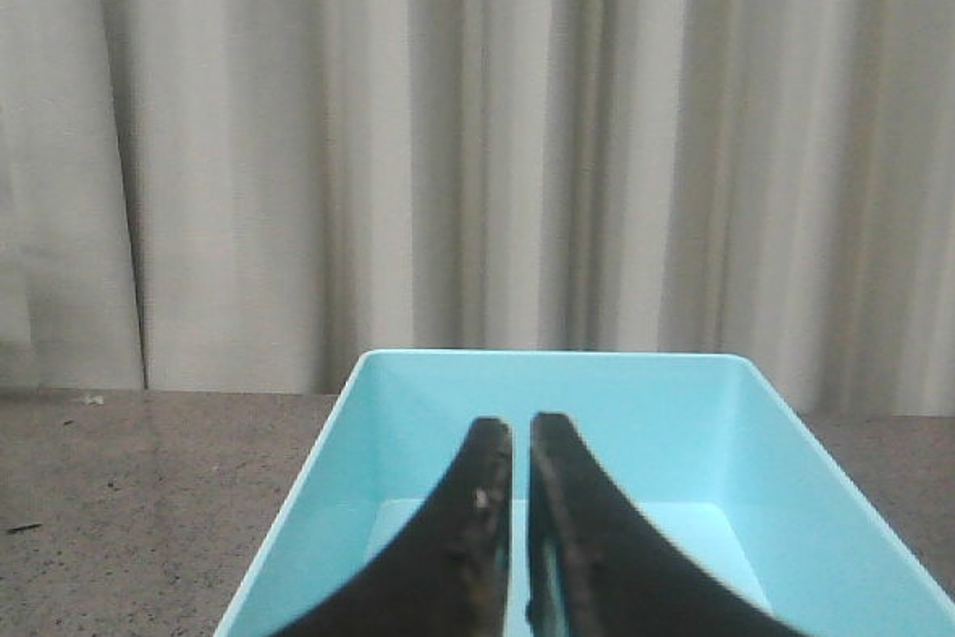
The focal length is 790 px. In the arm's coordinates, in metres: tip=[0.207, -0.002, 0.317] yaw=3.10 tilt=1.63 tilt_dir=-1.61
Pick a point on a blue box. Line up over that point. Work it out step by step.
Blue box: at (690, 430)
Where the gripper would land: below the picture
Error right in the picture: about 0.128 m
Error up in the picture: about 0.350 m
Picture right, in the arm's axes = (cos(yaw), sin(yaw)) = (cos(3.10), sin(3.10)) = (-0.999, 0.042)
Picture up, in the arm's axes = (-sin(yaw), cos(yaw)) = (-0.042, -0.999)
Move = error right * picture right + error up * picture up = 0.128 * (-0.999, 0.042) + 0.350 * (-0.042, -0.999) = (-0.143, -0.344) m
New position = tip + move = (0.207, -0.002) + (-0.143, -0.344) = (0.064, -0.346) m
Length of the move = sqrt((-0.143)^2 + (-0.344)^2) = 0.373 m
Already lined up (within 0.02 m)? 0.373 >= 0.02, so no
